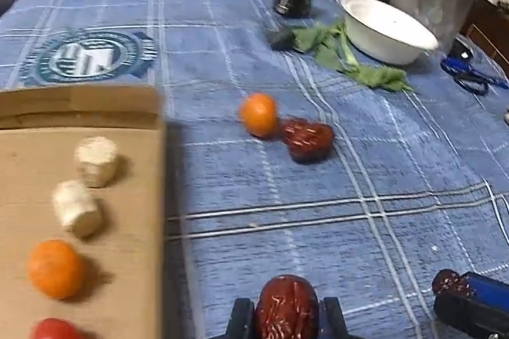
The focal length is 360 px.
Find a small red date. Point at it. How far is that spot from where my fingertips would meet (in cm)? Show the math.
Where the fingertips would meet: pixel (282, 309), depth: about 13.1 cm
Small red date: pixel (288, 304), depth: about 11.1 cm
Forward = object depth - fingertip depth = 11.1 - 13.1 = -2.0 cm
Right of the fingertips: about 0.2 cm
Down from the fingertips: about -0.7 cm
Distance = sqrt(forward^2 + right^2 + down^2) = sqrt((-2.0)^2 + 0.2^2 + (-0.7)^2) = 2.1 cm
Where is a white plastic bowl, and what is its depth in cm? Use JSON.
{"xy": [389, 42], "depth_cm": 40.0}
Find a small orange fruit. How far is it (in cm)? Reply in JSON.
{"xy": [56, 267], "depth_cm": 15.9}
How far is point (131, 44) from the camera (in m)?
0.34
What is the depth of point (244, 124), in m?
0.28
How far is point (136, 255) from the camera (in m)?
0.20
